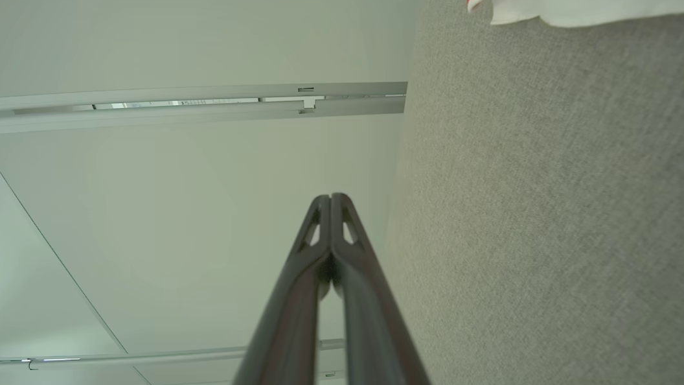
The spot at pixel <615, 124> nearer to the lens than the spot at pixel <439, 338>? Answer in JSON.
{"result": true}
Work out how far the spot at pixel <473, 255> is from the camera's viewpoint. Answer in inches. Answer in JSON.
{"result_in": 9.7}
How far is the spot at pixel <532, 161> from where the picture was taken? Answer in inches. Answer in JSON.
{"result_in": 7.1}
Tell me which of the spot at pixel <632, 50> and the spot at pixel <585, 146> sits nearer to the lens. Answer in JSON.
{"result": "spot at pixel <632, 50>"}
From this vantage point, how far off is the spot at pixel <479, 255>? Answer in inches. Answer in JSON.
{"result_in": 9.4}
